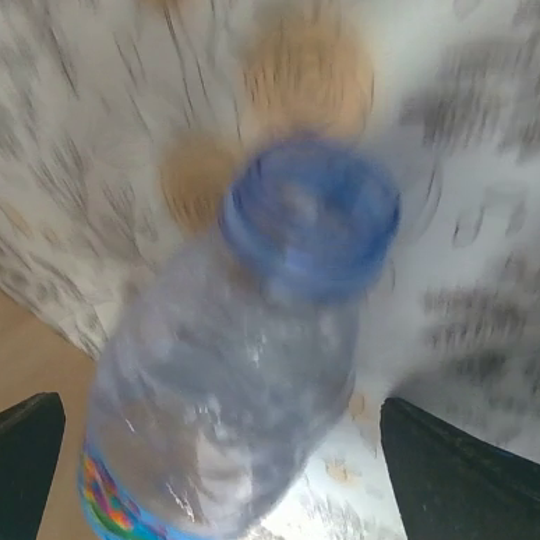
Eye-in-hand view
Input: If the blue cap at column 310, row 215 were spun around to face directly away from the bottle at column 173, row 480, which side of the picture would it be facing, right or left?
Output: right
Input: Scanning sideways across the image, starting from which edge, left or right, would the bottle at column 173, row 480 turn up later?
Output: right
